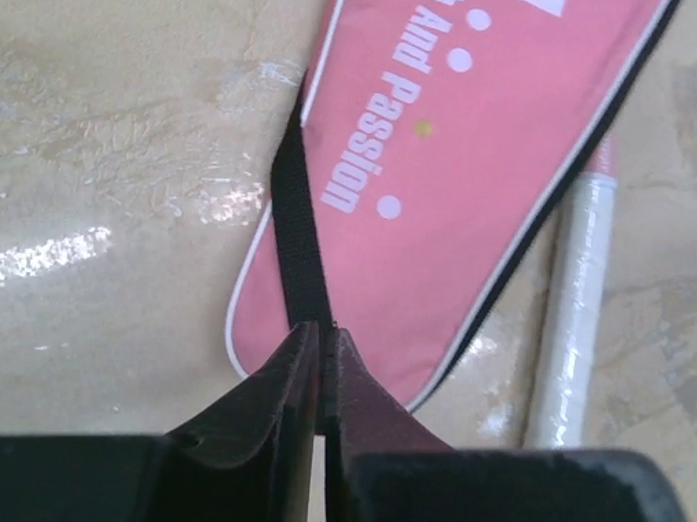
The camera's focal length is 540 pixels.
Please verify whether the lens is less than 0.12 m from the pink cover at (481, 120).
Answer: No
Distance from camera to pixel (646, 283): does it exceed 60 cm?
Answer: No
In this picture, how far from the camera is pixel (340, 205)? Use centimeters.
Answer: Somewhere near 23.4 cm.
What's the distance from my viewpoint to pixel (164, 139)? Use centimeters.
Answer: Around 24.8 cm.
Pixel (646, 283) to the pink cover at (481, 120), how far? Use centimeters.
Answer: Straight line: 14.9 cm.
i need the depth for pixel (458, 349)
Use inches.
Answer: About 9.5 in from the camera.
